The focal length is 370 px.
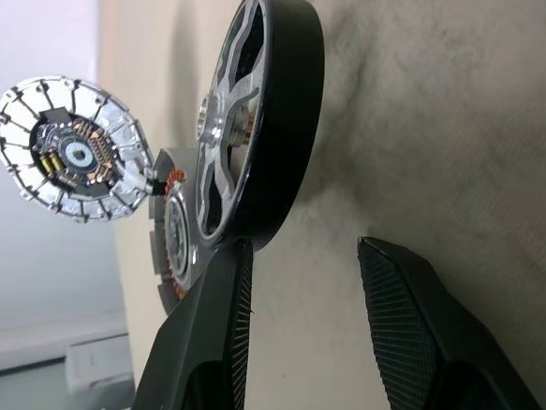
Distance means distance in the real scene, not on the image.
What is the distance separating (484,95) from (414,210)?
0.098 ft

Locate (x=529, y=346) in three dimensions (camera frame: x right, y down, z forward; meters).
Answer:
(0.050, 0.028, 0.072)

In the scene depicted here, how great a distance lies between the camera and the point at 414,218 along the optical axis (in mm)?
92

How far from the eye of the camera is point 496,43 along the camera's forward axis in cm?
7.2

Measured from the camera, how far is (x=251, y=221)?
3.49 inches

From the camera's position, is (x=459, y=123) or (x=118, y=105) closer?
(x=459, y=123)

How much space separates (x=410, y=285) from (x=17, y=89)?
22.1 cm

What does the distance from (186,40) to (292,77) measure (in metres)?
0.19

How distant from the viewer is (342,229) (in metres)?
0.12

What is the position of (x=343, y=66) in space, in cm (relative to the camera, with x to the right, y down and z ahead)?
(2.1, -4.1, 10.9)

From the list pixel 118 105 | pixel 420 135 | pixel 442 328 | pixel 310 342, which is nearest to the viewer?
pixel 442 328

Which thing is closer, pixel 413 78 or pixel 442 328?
pixel 442 328

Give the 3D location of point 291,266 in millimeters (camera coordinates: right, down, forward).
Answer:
(7, 24, 143)

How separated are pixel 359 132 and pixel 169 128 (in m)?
0.21

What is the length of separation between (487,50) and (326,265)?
0.248ft

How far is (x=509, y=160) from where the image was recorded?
0.07 meters

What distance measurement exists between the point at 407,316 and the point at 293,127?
0.146 feet

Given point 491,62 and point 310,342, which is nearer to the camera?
point 491,62

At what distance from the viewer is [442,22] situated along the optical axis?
0.08m

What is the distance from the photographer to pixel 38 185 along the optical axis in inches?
8.87

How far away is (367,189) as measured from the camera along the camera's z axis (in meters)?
0.10

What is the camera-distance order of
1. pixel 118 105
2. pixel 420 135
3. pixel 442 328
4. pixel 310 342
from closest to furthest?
pixel 442 328
pixel 420 135
pixel 310 342
pixel 118 105

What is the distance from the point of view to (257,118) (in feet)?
0.26
